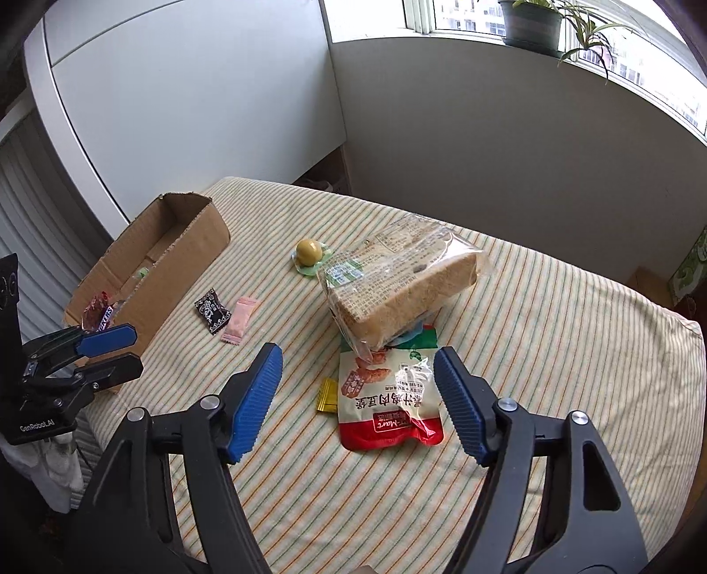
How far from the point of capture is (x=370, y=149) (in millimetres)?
730

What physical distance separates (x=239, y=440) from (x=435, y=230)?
0.641 feet

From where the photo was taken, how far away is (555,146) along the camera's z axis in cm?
43.2

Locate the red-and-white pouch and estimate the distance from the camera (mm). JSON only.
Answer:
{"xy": [389, 398], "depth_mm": 169}

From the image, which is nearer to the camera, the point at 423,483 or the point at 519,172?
the point at 423,483

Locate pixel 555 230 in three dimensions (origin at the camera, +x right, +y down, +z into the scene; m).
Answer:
(0.533, -0.129, 0.574)

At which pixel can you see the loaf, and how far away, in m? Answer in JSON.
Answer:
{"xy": [402, 283], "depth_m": 0.178}

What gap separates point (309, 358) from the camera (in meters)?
0.212

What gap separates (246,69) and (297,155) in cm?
26.3

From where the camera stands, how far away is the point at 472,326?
20.7cm

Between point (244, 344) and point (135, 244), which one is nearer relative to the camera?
point (244, 344)

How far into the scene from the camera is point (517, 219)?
2.057 ft

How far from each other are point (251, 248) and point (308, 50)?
0.547 meters

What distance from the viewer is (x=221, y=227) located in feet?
0.975

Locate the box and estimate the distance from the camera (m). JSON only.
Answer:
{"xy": [177, 252], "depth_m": 0.244}

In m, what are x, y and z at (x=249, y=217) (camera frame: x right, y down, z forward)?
(-0.145, -0.085, 0.348)

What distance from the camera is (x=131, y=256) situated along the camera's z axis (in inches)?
12.32

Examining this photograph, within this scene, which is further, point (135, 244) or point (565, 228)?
point (565, 228)

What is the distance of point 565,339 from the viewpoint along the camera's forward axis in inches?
7.05

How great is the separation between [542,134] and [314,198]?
52.0 cm
